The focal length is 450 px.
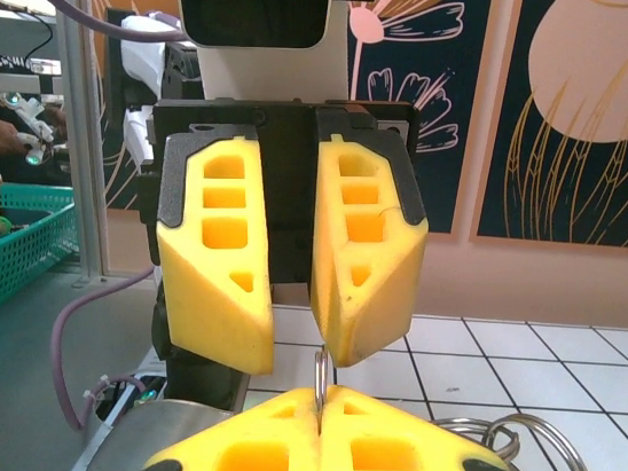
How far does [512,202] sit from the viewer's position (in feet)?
2.35

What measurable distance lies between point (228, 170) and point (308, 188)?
4.1cm

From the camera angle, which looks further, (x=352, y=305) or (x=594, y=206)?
(x=594, y=206)

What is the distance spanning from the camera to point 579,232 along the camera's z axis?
727 millimetres

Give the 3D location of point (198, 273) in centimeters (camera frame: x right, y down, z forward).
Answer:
(-2.5, 0.8, 9.6)

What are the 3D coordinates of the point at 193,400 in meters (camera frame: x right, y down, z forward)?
(-0.114, 0.156, 0.420)

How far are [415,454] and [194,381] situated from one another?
0.38 metres

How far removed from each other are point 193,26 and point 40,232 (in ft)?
2.14

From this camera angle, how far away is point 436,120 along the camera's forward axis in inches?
26.78

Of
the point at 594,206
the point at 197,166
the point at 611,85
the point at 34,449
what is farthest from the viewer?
the point at 594,206

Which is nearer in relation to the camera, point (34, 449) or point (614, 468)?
point (34, 449)

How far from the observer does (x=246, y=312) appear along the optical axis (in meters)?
0.09

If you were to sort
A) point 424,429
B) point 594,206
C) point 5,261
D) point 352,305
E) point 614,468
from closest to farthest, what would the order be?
point 424,429
point 352,305
point 614,468
point 5,261
point 594,206

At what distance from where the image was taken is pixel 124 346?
554 mm

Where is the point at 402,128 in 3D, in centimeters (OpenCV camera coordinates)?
(3.3, -3.9, 16.9)

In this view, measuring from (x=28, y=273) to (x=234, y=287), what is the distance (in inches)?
27.95

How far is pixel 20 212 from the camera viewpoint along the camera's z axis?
74.2cm

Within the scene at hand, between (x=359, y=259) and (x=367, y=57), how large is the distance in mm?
613

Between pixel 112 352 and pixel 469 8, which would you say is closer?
pixel 112 352

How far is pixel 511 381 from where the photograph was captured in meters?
0.54

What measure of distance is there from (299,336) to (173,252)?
52.4 cm

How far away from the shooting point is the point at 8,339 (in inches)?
21.49

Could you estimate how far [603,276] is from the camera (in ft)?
2.45
